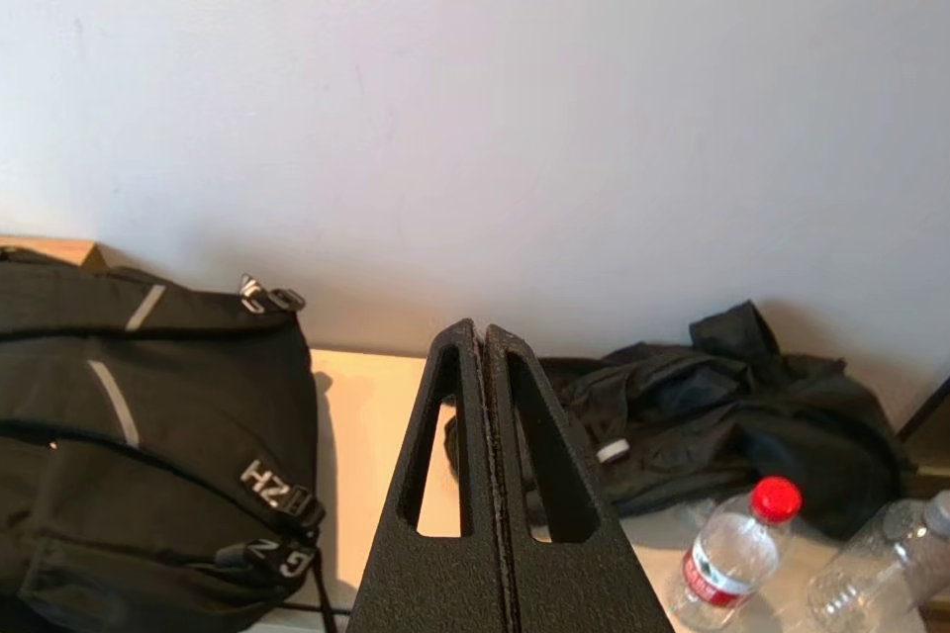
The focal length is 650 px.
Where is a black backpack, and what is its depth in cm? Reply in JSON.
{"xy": [41, 435], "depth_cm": 46.6}
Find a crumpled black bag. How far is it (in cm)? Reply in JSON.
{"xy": [743, 416], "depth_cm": 61.6}
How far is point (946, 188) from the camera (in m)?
0.59
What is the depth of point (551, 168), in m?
0.62
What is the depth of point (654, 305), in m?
0.74
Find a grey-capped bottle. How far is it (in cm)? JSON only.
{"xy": [891, 563], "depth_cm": 54.0}
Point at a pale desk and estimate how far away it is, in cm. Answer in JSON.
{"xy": [362, 435], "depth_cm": 75.9}
